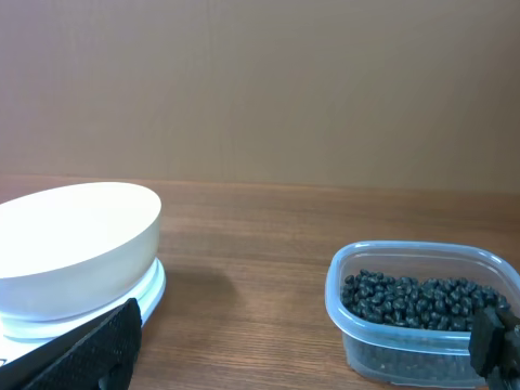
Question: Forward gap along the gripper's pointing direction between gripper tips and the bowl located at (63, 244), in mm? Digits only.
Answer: 244

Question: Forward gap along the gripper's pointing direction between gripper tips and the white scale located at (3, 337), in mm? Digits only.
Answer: 145

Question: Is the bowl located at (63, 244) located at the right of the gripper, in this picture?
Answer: No.

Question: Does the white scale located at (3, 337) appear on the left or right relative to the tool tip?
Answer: left

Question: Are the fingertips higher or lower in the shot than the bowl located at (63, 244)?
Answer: Lower.

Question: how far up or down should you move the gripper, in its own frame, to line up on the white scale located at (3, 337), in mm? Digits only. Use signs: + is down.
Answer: 163

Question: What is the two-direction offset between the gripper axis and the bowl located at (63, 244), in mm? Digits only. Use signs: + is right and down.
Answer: [-268, 133]

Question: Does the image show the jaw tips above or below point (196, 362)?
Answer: Above.

